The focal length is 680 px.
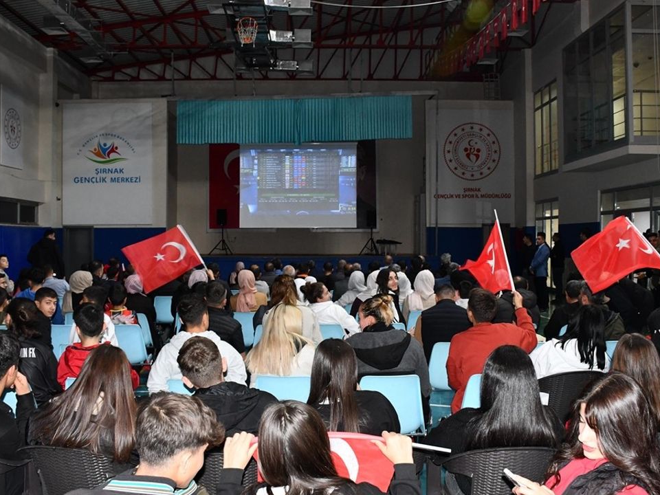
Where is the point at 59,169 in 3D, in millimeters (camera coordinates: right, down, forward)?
(-6501, -1875, 16406)

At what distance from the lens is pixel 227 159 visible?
64.2 feet

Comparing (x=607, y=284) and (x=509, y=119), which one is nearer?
(x=607, y=284)

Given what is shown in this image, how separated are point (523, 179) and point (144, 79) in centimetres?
1048

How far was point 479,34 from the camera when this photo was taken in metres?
11.9

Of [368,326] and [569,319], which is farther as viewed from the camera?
[569,319]

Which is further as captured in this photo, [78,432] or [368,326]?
[368,326]

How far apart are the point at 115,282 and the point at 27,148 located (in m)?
10.2

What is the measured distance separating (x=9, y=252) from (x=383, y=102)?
8.64m

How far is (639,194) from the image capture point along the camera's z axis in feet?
39.5

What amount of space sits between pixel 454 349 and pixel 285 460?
8.44 feet

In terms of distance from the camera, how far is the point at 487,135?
17082 millimetres

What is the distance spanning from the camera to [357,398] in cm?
274

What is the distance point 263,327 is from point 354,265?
17.5 ft

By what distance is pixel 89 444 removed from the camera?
96.4 inches

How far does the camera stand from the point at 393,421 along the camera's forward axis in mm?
2723

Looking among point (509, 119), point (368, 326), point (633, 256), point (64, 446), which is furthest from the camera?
point (509, 119)

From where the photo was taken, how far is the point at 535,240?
53.5ft

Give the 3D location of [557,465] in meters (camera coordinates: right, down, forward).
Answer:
(0.65, 0.63, 1.96)

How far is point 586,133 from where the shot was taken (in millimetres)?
12849

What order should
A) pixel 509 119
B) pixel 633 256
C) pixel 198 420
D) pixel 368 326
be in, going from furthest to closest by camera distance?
pixel 509 119, pixel 633 256, pixel 368 326, pixel 198 420

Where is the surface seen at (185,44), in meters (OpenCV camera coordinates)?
(-3.25, -4.58, 15.38)

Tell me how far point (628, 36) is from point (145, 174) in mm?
10961
